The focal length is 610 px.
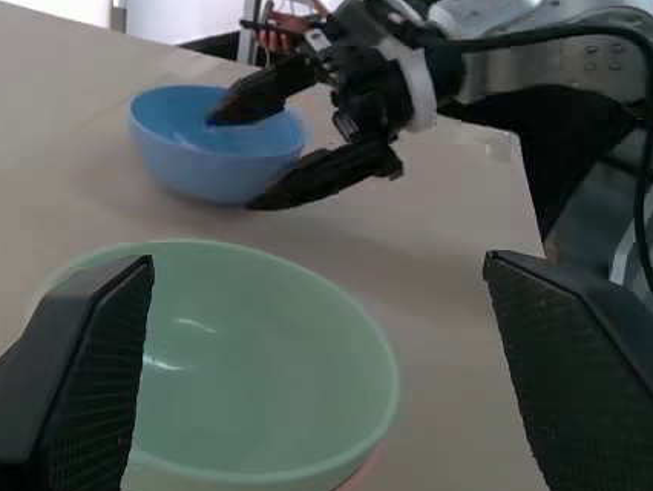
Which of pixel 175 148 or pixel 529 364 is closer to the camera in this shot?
pixel 529 364

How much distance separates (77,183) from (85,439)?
38.9 cm

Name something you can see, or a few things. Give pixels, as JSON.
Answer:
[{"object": "blue bowl", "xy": [213, 141]}]

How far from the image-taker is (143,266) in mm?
97

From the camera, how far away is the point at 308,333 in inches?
11.15

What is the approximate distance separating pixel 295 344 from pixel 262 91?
194 millimetres

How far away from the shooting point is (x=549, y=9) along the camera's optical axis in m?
0.35

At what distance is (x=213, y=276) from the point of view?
0.957ft

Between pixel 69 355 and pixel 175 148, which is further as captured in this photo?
pixel 175 148

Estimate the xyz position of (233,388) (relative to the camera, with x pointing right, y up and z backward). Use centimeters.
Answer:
(-4.3, -6.6, -27.8)

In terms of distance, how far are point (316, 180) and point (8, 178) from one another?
0.22 meters

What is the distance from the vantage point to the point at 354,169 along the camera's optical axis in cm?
35.7

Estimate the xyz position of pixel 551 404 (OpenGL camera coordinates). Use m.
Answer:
(0.030, -0.021, -0.085)

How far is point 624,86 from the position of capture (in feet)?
1.20

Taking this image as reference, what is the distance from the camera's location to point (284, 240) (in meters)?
0.40

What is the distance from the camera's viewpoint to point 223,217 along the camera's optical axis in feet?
1.35

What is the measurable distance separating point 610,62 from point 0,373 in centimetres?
37.0
